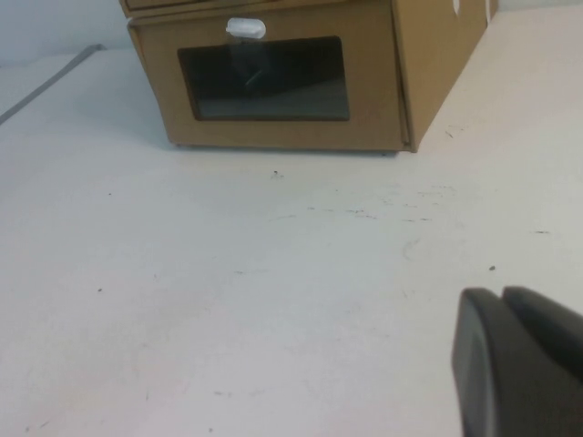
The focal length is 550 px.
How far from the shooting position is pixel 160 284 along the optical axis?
0.43 m

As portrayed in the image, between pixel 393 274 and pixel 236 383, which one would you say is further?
pixel 393 274

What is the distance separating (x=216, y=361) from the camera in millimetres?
347

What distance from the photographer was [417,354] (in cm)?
31.4

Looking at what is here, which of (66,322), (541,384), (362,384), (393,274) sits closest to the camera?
(541,384)

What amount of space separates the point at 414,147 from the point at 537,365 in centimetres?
42.5

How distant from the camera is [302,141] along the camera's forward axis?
0.53 metres

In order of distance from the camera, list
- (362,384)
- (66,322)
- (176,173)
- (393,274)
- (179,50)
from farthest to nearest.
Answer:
(176,173) > (179,50) > (66,322) > (393,274) > (362,384)

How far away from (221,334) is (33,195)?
0.37m

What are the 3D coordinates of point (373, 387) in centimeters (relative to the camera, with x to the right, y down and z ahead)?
(4.9, 8.9, 30.3)

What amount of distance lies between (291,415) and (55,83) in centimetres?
86.7

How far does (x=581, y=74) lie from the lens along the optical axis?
0.53m

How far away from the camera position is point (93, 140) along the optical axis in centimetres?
71.2

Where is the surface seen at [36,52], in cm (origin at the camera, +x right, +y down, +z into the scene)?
(-50.5, -35.3, 113.5)

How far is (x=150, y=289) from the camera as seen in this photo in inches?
16.75

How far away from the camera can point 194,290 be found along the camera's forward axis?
1.347 ft

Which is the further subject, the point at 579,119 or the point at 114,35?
the point at 114,35

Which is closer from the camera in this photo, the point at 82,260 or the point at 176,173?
the point at 82,260

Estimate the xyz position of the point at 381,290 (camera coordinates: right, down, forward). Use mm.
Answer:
(64, 44, 362)

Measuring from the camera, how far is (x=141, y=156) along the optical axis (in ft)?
2.08

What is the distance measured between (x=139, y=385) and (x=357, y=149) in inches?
11.06

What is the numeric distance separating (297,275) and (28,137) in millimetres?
562

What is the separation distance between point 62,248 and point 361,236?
0.917 ft
